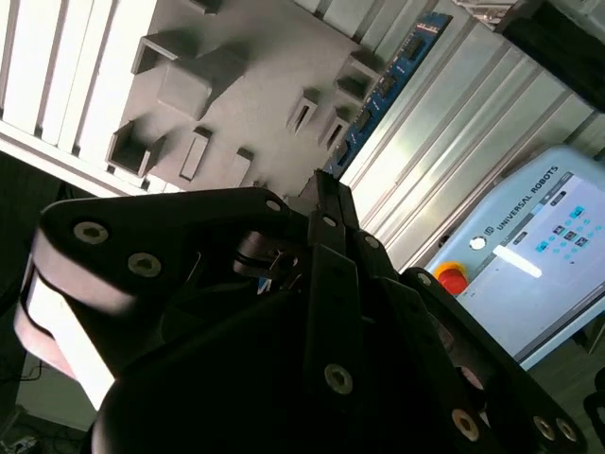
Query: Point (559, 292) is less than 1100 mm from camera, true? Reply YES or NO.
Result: YES
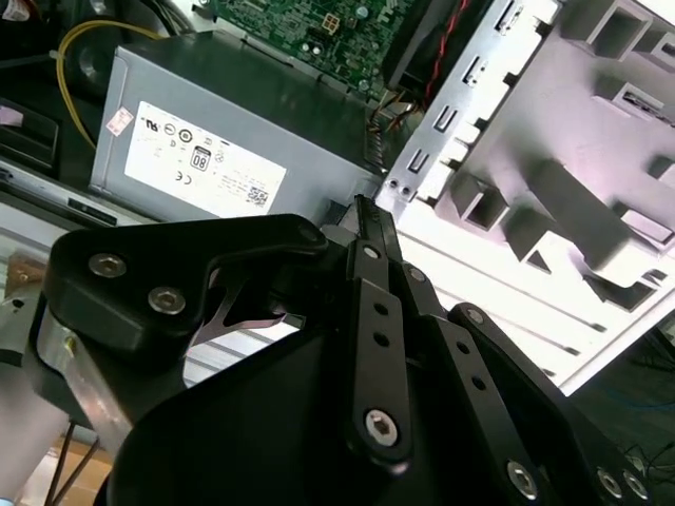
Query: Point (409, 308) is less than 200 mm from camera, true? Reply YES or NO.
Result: YES
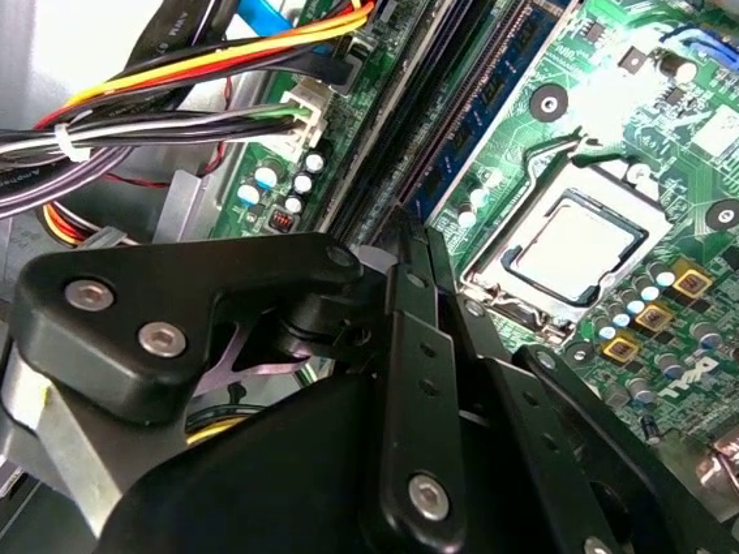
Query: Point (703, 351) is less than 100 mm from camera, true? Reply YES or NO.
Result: NO
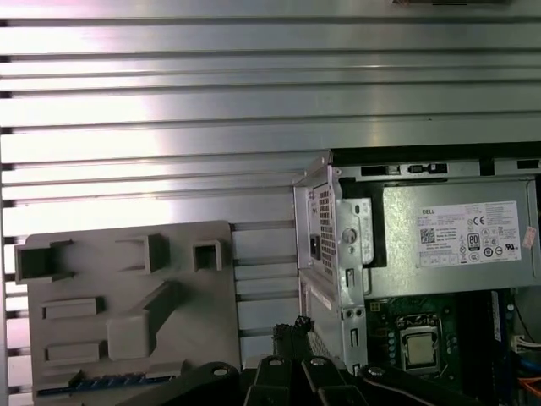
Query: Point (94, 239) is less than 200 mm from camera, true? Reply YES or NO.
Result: NO
